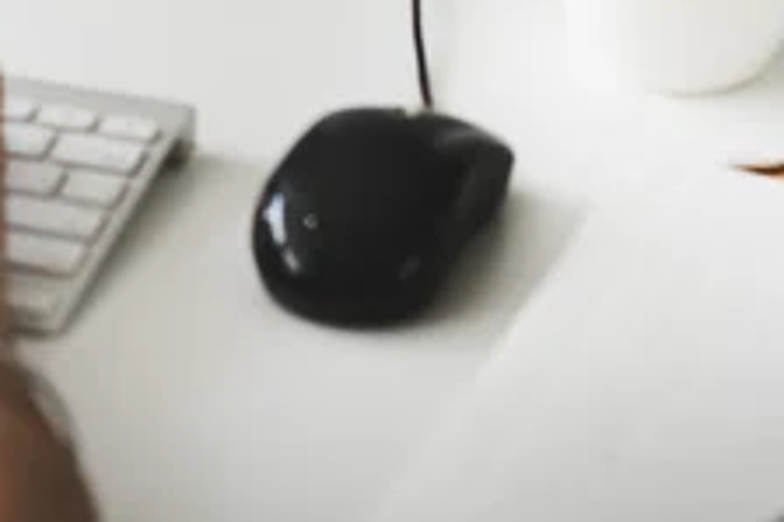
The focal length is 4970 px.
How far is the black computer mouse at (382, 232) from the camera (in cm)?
141.2
